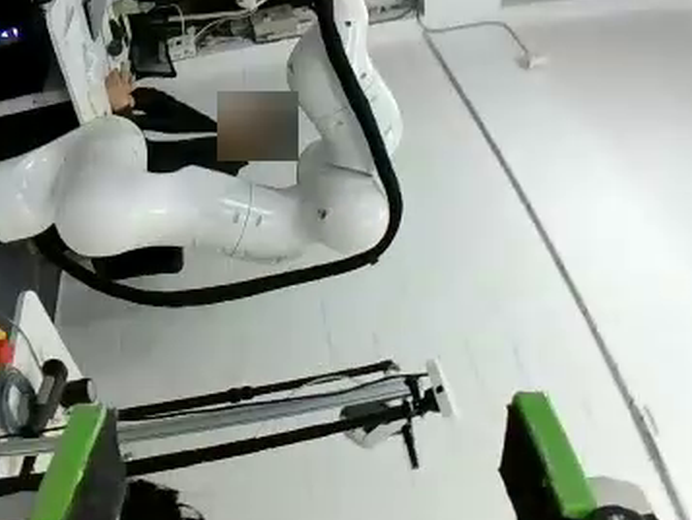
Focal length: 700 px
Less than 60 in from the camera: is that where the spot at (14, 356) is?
yep
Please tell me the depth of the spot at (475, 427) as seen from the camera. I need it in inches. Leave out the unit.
110.1
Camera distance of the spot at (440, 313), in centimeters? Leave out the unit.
322.9
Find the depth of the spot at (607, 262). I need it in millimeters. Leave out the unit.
3327
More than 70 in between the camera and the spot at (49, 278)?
yep
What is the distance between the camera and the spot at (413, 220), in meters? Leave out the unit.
3.678
